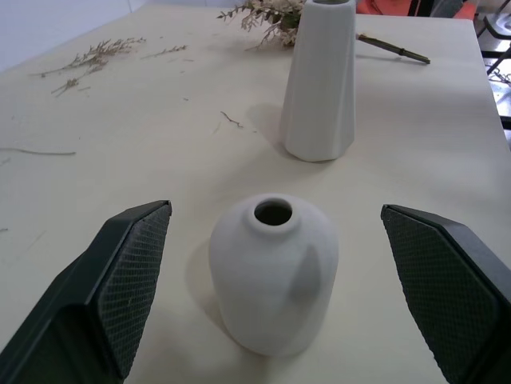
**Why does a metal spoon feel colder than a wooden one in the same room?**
Metal conducts heat away from your hand faster than wood does.

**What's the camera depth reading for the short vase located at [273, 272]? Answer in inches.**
5.3 inches

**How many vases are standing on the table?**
There are two vases on the table.

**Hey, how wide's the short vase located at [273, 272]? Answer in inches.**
2.4 inches

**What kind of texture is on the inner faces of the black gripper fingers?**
A fine ridged, grid-like texture

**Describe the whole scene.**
A robot gripper with two black fingers is open around a short, rounded white vase on a pale tabletop. A taller white vase stands behind it, and bits of dried plants are scattered on the surface. A bunch of dried flowers and a thin dark stick-like object lie near the back.

